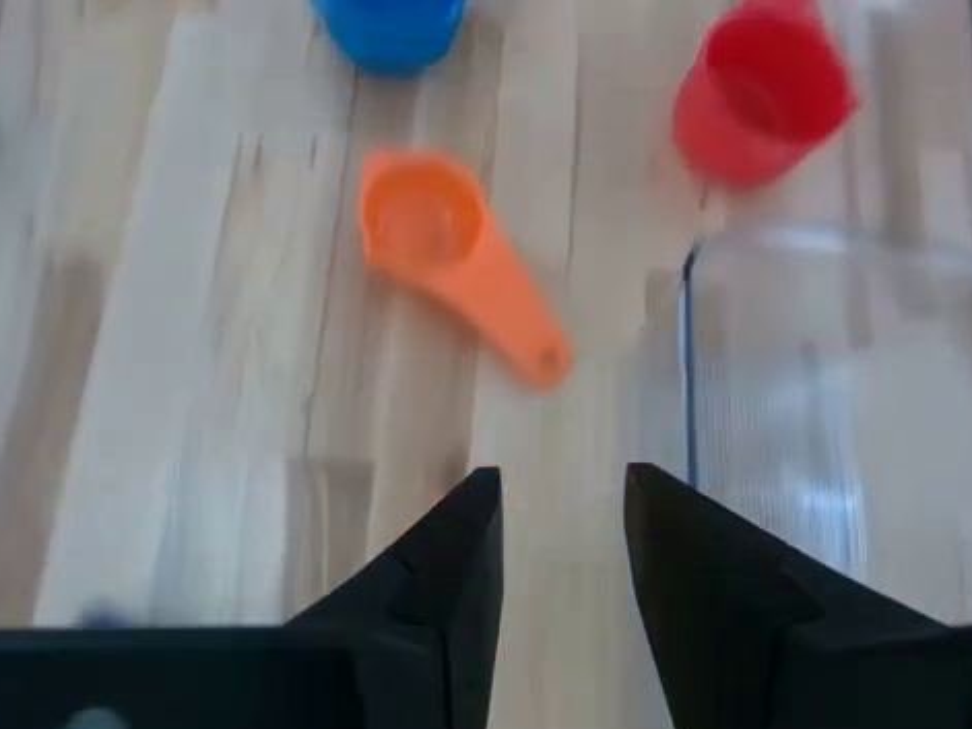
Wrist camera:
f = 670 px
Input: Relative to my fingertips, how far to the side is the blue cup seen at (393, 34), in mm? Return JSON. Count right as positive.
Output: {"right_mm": -64}
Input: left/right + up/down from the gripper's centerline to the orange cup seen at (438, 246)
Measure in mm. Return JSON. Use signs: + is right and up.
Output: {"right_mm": -42, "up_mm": 4}
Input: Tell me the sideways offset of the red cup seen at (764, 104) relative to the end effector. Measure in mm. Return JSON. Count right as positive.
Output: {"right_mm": 142}
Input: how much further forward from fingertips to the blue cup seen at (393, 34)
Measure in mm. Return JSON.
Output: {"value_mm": 265}
